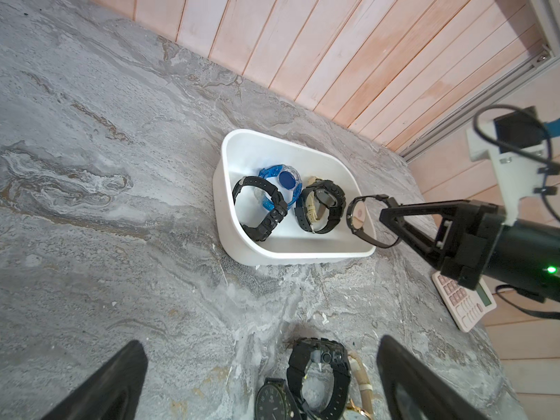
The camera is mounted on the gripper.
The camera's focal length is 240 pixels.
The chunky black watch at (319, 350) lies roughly 18 cm from the fingertips.
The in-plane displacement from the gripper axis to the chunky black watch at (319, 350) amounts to 6 cm right and 14 cm down.
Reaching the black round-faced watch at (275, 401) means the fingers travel 1 cm right, 15 cm down and 6 cm forward.
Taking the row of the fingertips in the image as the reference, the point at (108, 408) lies below it.
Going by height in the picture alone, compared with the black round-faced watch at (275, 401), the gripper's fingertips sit higher.
